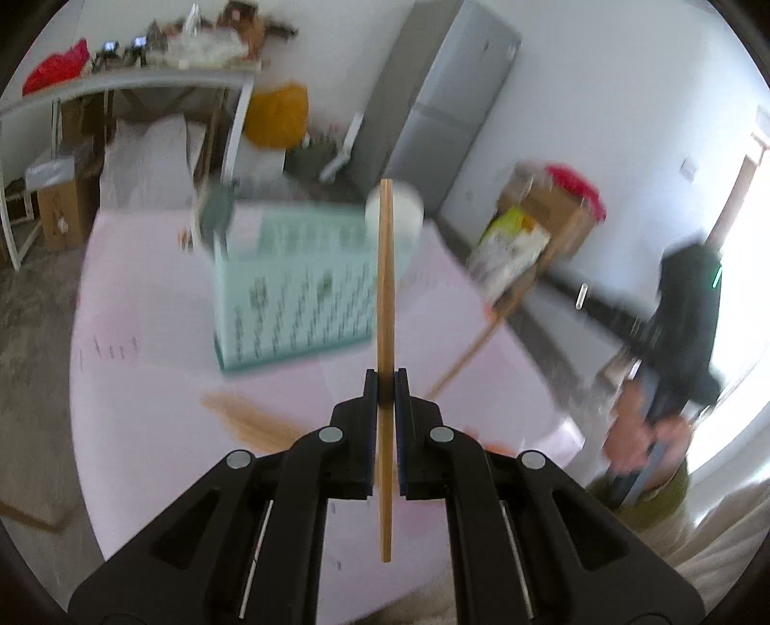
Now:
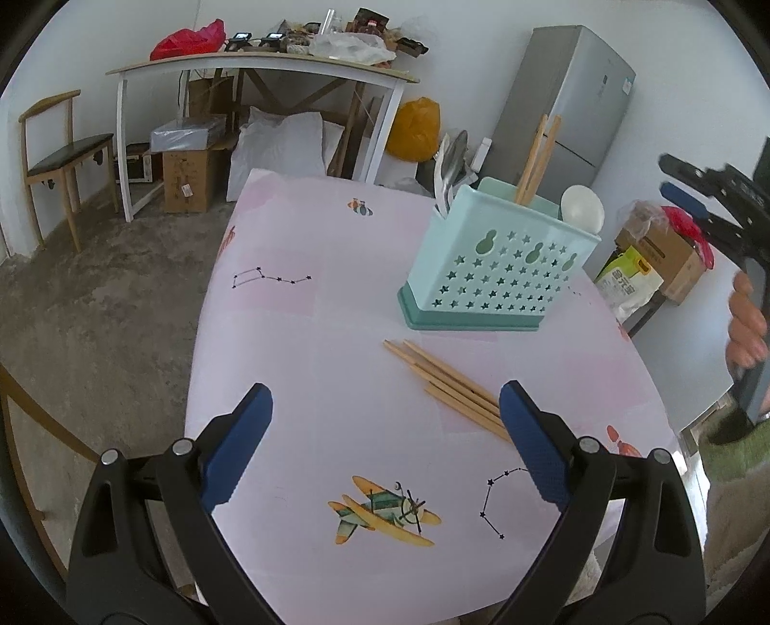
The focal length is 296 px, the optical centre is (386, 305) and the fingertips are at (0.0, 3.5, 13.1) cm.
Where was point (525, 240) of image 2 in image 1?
[307, 275]
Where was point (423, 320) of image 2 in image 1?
[234, 366]
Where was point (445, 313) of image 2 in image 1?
[251, 356]
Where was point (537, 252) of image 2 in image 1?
[329, 280]
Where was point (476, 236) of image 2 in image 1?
[246, 288]
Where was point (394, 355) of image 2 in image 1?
[207, 407]
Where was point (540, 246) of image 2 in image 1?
[330, 274]
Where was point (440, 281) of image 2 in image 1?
[230, 333]
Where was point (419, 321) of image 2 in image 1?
[230, 367]
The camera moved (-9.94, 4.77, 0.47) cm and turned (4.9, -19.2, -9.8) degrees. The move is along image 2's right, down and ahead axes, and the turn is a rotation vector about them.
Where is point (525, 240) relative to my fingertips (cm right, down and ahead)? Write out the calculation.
Same point in image 1: (307, 275)
Lens distortion: too large to triangulate
Depth ≈ 22.9 cm
Right of the camera ≈ 11.8 cm
Down from the camera ≈ -5.6 cm
From the fingertips = (right, down, depth) − fingertips = (11.8, -5.6, 22.9) − (0.0, 3.5, 13.1) = (11.8, -9.1, 9.8) cm
Is that point where the fingertips would close? no
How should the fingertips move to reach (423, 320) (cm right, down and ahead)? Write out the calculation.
Same point in image 1: (234, 366)
Lens distortion: too large to triangulate
Depth ≈ 27.5 cm
Right of the camera = (x − centre x) × depth / focal length = (423 − 386) × 27.5 / 296 = 3.4 cm
Down from the camera = (y − centre y) × depth / focal length = (320 − 305) × 27.5 / 296 = 1.4 cm
From the fingertips = (right, down, depth) − fingertips = (3.4, 1.4, 27.5) − (0.0, 3.5, 13.1) = (3.4, -2.1, 14.4) cm
Is that point where the fingertips would close? no
